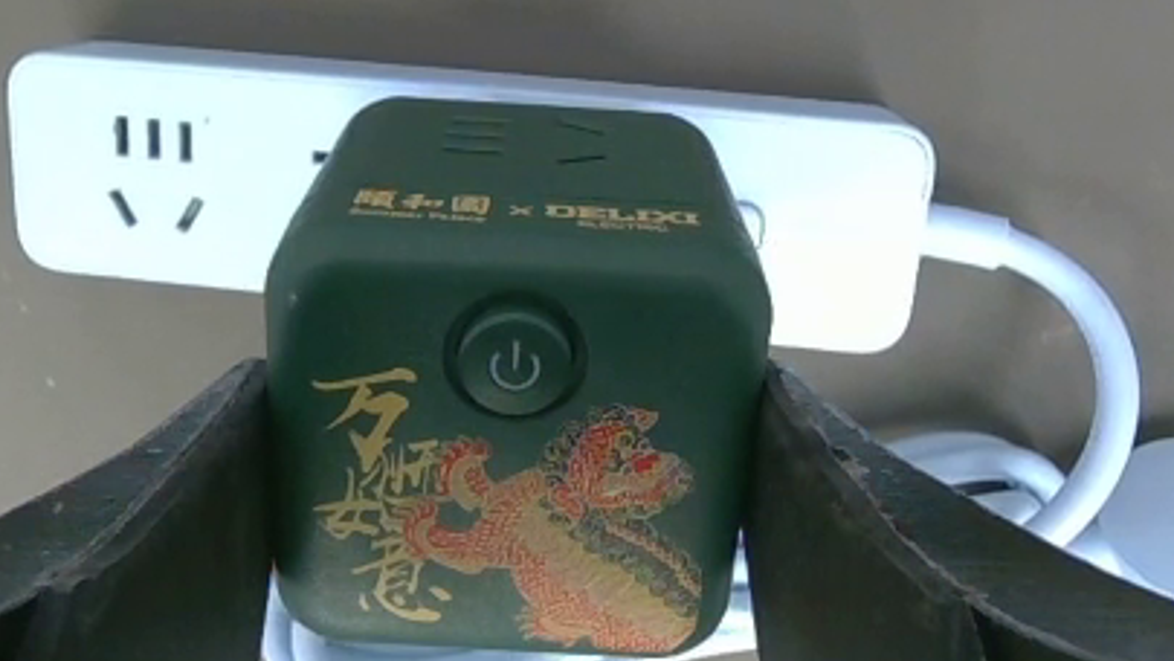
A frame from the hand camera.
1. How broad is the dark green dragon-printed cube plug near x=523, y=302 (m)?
~0.053 m
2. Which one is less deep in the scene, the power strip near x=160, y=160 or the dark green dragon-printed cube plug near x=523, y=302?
The dark green dragon-printed cube plug
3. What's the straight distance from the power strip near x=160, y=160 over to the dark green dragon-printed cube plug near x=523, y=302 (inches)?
~4.8 in
